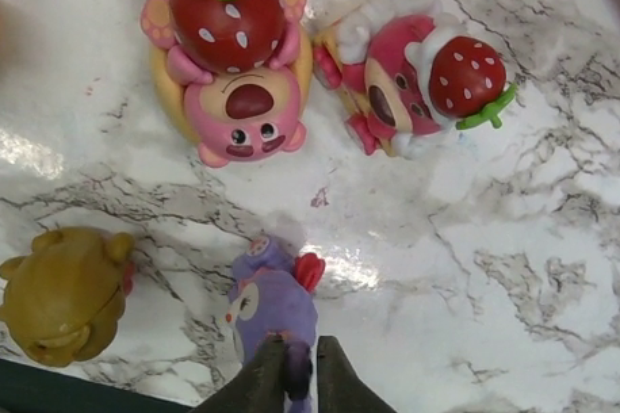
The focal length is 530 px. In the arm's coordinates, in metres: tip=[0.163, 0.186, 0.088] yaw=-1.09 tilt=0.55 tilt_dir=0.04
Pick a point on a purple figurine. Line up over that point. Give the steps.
Purple figurine: pixel (275, 282)
Spot straight below the gripper: (301, 347)
Error right in the picture ≈ -0.002 m
Error up in the picture ≈ 0.009 m
Picture right, in the arm's axes = (cos(yaw), sin(yaw)) = (cos(-1.09), sin(-1.09)) = (0.462, -0.887)
Picture up, in the arm's axes = (-sin(yaw), cos(yaw)) = (0.887, 0.462)
Move = error right × picture right + error up × picture up = -0.002 × (0.462, -0.887) + 0.009 × (0.887, 0.462) = (0.007, 0.006) m
Target = tip + move = (0.163, 0.186) + (0.007, 0.006) = (0.170, 0.192) m
Length of the move = √(0.007² + 0.006²) = 0.009 m
Lined up to begin with (within 0.02 m)? 0.009 < 0.02, so yes
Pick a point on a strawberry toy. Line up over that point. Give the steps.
Strawberry toy: pixel (228, 7)
Spot straight below the gripper: (301, 347)
Error right in the picture ≈ -0.012 m
Error up in the picture ≈ 0.087 m
Picture right, in the arm's axes = (cos(yaw), sin(yaw)) = (cos(-1.09), sin(-1.09)) = (0.462, -0.887)
Picture up, in the arm's axes = (-sin(yaw), cos(yaw)) = (0.887, 0.462)
Move = error right × picture right + error up × picture up = -0.012 × (0.462, -0.887) + 0.087 × (0.887, 0.462) = (0.072, 0.051) m
Target = tip + move = (0.163, 0.186) + (0.072, 0.051) = (0.235, 0.237) m
Length of the move = √(0.072² + 0.051²) = 0.088 m
Lined up to begin with (within 0.02 m)? 0.088 ≥ 0.02, so no
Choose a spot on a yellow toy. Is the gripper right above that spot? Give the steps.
Yellow toy: pixel (68, 289)
Spot straight below the gripper: (301, 347)
Error right in the picture ≈ -0.064 m
Error up in the picture ≈ 0.014 m
Picture right, in the arm's axes = (cos(yaw), sin(yaw)) = (cos(-1.09), sin(-1.09)) = (0.462, -0.887)
Picture up, in the arm's axes = (-sin(yaw), cos(yaw)) = (0.887, 0.462)
Move = error right × picture right + error up × picture up = -0.064 × (0.462, -0.887) + 0.014 × (0.887, 0.462) = (-0.017, 0.063) m
Target = tip + move = (0.163, 0.186) + (-0.017, 0.063) = (0.146, 0.249) m
Length of the move = √((-0.017)² + 0.063²) = 0.065 m
Lined up (within 0.02 m)? 0.065 ≥ 0.02, so no
